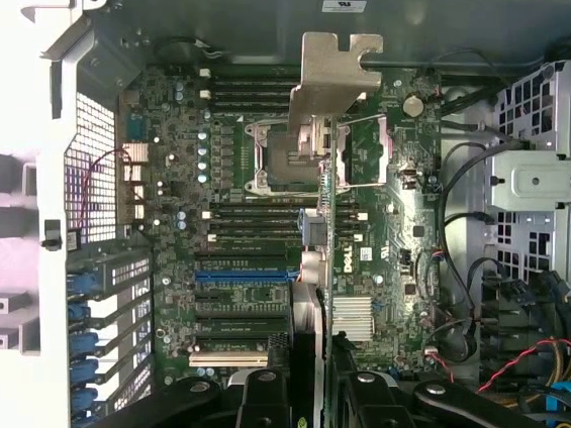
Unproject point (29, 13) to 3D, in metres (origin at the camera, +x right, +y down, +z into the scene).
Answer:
(-0.160, -0.125, 0.252)

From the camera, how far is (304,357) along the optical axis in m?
0.131

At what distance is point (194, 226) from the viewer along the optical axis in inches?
15.42

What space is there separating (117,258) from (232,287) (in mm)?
119

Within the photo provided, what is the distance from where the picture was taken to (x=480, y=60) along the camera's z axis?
37.4 cm

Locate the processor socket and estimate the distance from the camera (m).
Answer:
(268, 155), 0.390 m

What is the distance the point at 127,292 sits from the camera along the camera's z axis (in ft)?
1.079

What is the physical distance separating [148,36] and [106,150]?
100 mm

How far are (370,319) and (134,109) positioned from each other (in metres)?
0.307

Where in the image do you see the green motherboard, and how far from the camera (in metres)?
(393,221), 0.393 metres

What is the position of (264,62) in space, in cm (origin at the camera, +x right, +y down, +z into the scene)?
(-2.0, -14.7, 38.8)

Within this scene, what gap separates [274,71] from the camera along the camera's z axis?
39.0 cm

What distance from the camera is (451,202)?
40.4 centimetres

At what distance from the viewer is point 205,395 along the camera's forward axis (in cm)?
9.4

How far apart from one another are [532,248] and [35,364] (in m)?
0.499

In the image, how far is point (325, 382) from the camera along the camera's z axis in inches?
5.11

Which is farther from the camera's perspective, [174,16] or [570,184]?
[570,184]

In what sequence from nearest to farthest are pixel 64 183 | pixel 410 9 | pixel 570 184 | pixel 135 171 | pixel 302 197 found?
pixel 64 183 < pixel 410 9 < pixel 570 184 < pixel 135 171 < pixel 302 197

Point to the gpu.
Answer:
(315, 282)

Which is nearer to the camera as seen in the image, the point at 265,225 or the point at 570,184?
the point at 570,184
